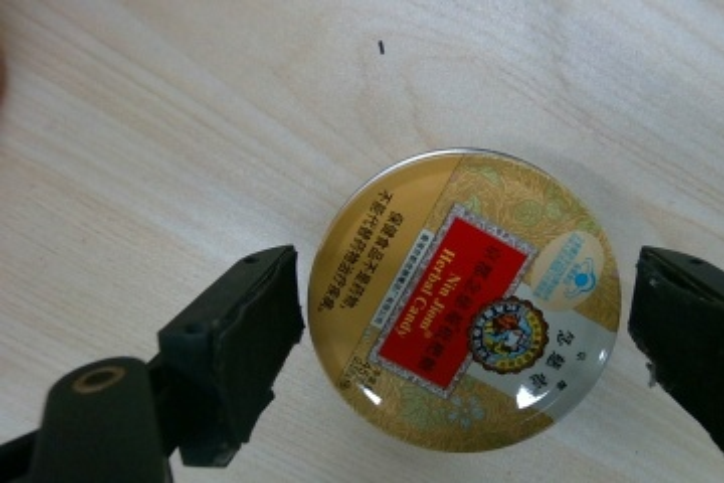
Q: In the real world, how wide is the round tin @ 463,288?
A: For the round tin @ 463,288, the width is 68 mm.
